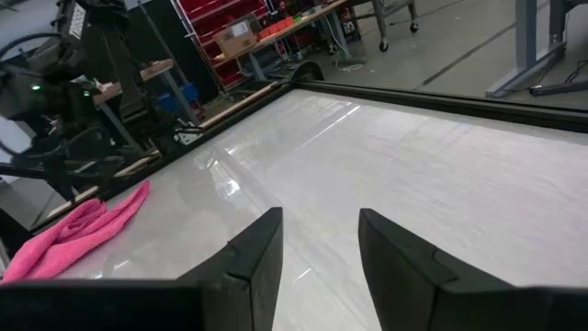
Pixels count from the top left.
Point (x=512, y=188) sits twenty-eight centimetres from the camera.
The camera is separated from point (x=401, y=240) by eight centimetres.
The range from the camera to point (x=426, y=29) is three hundred thirty-two centimetres.
